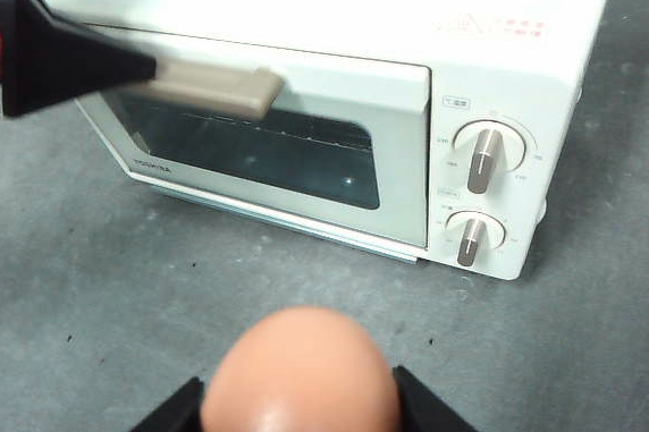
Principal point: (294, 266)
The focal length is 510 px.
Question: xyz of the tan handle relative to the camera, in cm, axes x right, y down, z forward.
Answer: (-3.5, -9.5, 27.9)

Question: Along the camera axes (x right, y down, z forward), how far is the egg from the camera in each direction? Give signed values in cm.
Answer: (0.1, 2.6, 9.1)

